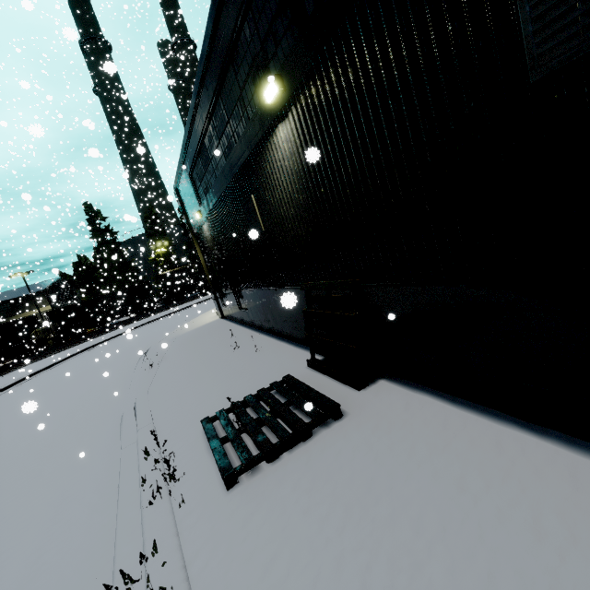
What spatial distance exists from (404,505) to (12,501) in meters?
7.41

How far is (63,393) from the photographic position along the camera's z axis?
1303 centimetres

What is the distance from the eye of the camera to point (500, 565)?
222cm

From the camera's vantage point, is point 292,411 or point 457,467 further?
point 292,411

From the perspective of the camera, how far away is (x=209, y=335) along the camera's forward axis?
46.0ft

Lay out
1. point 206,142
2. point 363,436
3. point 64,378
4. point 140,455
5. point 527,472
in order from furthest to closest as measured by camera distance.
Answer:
point 64,378 → point 206,142 → point 140,455 → point 363,436 → point 527,472

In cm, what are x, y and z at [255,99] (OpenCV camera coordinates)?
(-85, -425, 639)

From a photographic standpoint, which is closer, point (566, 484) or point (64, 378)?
point (566, 484)

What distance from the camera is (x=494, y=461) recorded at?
3070 mm

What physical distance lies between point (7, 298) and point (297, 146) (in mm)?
52850

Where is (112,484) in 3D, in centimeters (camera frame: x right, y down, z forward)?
(-326, 337, 525)

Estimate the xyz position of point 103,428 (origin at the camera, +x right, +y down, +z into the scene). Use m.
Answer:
(-5.09, 3.55, 7.86)

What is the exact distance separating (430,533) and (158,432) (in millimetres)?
5314

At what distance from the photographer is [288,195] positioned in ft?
20.8

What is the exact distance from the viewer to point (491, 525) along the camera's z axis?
249 cm

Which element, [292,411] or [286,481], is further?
[292,411]

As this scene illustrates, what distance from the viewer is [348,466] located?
361cm

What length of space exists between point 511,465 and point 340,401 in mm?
2496

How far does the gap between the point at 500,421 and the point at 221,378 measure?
6291 millimetres

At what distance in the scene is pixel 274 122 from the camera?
5.82 m

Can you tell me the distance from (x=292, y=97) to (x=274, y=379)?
563cm

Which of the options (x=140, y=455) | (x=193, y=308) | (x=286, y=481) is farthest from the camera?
(x=193, y=308)

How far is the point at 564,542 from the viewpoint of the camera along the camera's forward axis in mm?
2227
